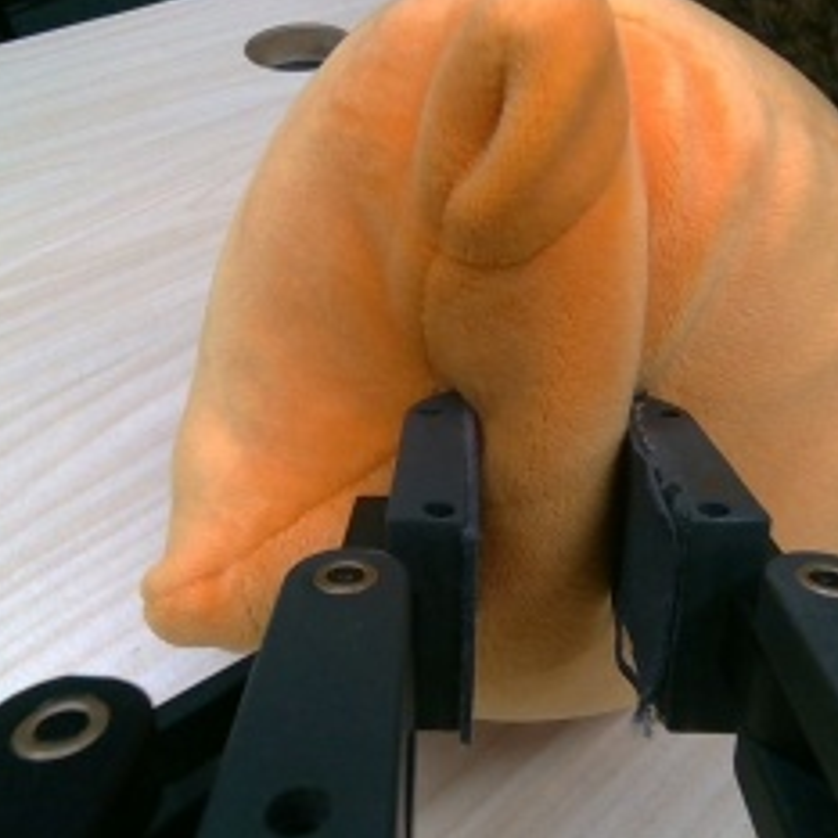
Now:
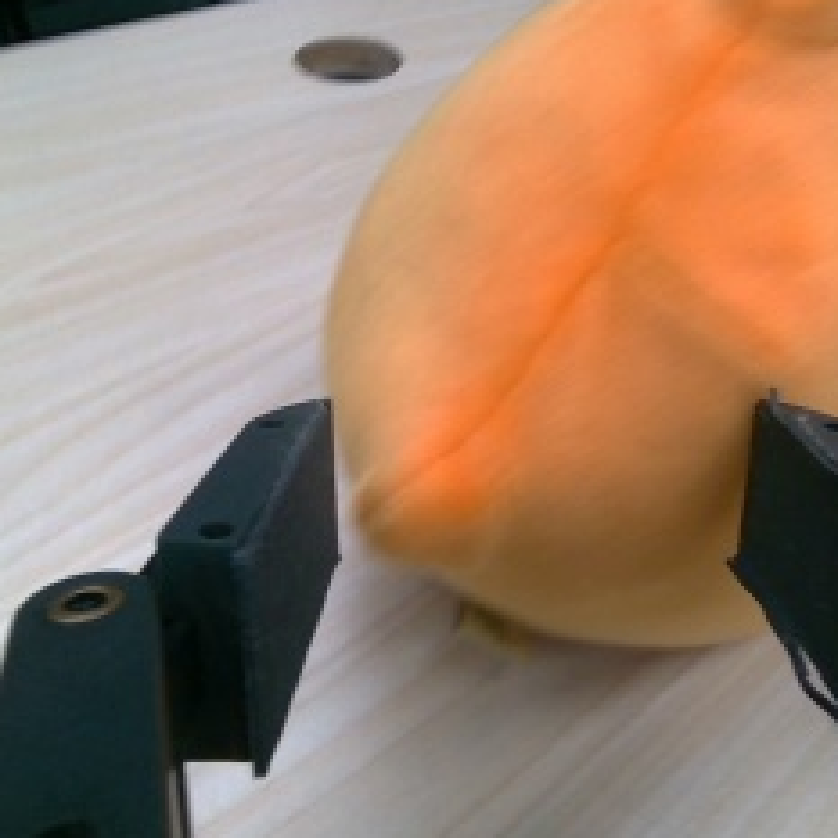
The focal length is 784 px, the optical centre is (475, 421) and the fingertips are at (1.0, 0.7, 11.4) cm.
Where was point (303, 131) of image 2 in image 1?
[249, 124]
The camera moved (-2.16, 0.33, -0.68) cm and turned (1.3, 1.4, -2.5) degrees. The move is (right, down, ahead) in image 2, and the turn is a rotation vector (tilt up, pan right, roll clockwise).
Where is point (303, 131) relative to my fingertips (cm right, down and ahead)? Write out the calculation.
Match in image 1: (249, 124)
Lens distortion: small
Corrected for the turn = (249, 124) rotated by (-1.3, -1.4, 2.5) degrees = (243, 132)
Shift in x = 243 - 303 = -60 px
Pixels from centre = 243 - 475 = -232 px
Depth = (focal length * move right - pixels from centre * move ahead) / shift = (784 * (-2.16) - (-232) * (-0.68)) / (-60) = (-1693.44 - 157.76) / (-60) = -1851.2 / (-60) = 30.9 cm
Right of the camera = (x - centre x) * depth / focal length = (303 - 475) * 30.9 / 784 = -6.8 cm
Down from the camera = (y - centre y) * depth / focal length = (131 - 421) * 30.9 / 784 = -11.4 cm
From the fingertips = (right, down, depth) - fingertips = (-6.8, -11.4, 30.9) - (1.0, 0.7, 11.4) = (-7.8, -12.1, 19.5) cm
Between the fingers? no
